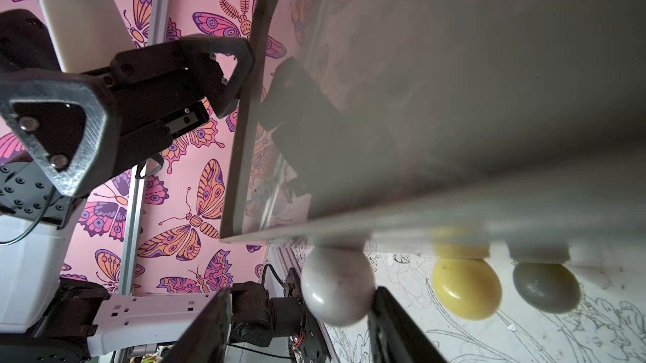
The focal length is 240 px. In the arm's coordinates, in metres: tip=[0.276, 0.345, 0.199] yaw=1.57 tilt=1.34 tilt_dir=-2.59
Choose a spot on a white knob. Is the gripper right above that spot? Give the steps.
White knob: at (335, 285)
Where the gripper would land: (494, 305)
Gap right in the picture ≈ 0.025 m, after correcting for the viewing angle (in raw pixels, the point is left of the landing spot)
Gap up in the picture ≈ 0.004 m
Picture right, in the arm's axes = (cos(yaw), sin(yaw)) = (cos(1.57), sin(1.57)) = (0.001, 1.000)
Picture up, in the arm's axes = (-sin(yaw), cos(yaw)) = (-1.000, 0.001)
Move = gap right * picture right + gap up * picture up = 0.025 * (0.001, 1.000) + 0.004 * (-1.000, 0.001) = (-0.004, 0.025) m
Goal = tip + move = (0.276, 0.345) + (-0.004, 0.025) = (0.272, 0.370) m
Distance to move = sqrt((-0.004)^2 + 0.025^2) = 0.025 m
Lined up (within 0.02 m)? 0.025 >= 0.02, so no
